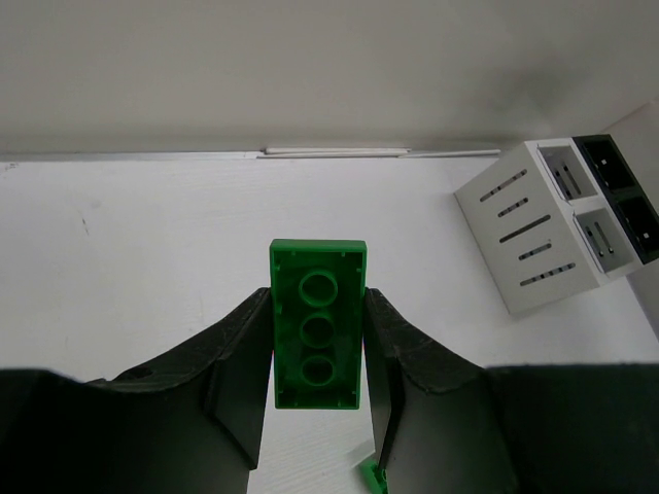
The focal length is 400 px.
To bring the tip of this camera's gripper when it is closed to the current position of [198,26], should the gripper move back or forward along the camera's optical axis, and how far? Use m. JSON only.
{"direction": "forward", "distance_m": 0.163}

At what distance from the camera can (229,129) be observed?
0.45 m

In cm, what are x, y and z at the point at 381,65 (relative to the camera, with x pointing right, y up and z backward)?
(5.2, 19.8, -42.3)

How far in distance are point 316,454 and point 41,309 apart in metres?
0.26

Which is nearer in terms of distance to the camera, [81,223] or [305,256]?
[305,256]

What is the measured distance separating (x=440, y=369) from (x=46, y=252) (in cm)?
36.9

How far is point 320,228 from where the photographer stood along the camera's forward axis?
463 mm

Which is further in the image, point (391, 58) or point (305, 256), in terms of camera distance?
point (391, 58)

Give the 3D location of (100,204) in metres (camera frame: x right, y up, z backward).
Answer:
(-0.213, 0.045, -0.368)

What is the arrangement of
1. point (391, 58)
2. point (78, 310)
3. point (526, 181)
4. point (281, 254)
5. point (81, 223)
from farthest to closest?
1. point (526, 181)
2. point (391, 58)
3. point (81, 223)
4. point (78, 310)
5. point (281, 254)

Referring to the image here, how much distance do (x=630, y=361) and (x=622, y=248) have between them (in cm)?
23.9

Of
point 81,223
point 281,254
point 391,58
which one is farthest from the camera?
point 391,58

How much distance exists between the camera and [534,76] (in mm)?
532

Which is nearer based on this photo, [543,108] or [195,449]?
[195,449]

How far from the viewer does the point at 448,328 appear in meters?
0.49

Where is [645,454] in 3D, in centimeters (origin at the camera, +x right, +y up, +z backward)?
(2.3, -1.5, -3.0)

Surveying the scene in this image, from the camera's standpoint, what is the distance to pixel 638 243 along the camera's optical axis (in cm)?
50.2

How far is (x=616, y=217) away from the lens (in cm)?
50.4

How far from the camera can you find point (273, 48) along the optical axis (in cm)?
35.7

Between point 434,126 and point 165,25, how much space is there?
390mm

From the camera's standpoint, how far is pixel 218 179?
431 mm

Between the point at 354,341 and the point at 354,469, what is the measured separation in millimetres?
287

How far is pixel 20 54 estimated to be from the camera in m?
0.29

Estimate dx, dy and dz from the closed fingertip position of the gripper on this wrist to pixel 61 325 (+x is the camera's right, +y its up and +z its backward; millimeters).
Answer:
(-211, -42, -170)

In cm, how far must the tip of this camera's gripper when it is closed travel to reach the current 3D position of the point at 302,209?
32.1

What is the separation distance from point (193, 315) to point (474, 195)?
1.305ft

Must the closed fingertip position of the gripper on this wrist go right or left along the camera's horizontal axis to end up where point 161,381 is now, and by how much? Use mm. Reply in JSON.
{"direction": "left", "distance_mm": 23}
